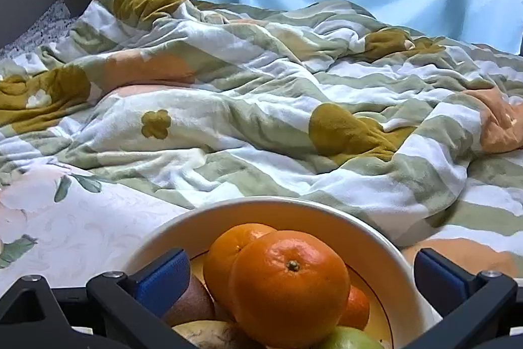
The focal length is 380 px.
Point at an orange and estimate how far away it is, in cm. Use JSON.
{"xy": [289, 284], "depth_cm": 15.2}
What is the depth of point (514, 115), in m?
0.672
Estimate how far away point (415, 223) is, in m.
0.474
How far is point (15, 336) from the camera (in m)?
0.052
